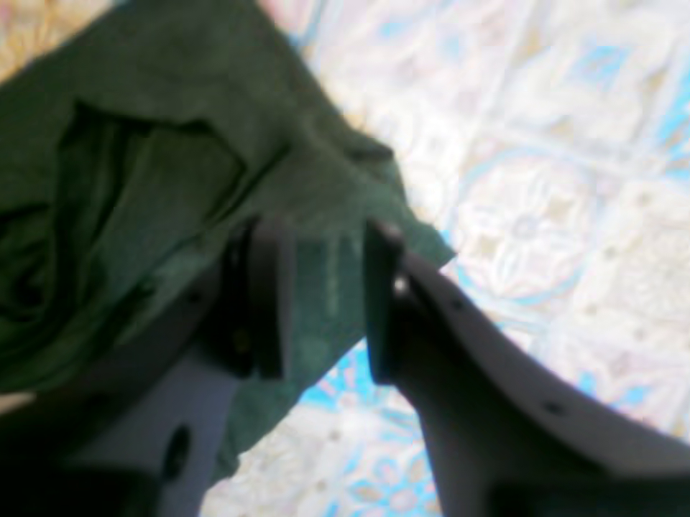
What distance is point (371,482) from the camera at (cm)? 23.5 centimetres
What distance is point (134,94) from the camera at (cm)? 17.5 centimetres
What distance is point (604,144) from the camera at (cm)? 20.6 centimetres
What distance is point (286,95) from the camera at (cm)? 18.4 centimetres
What distance is point (447,70) from the camera at (cm)? 19.3 centimetres
What distance is point (619,158) from the camera at (cm)? 20.8 centimetres
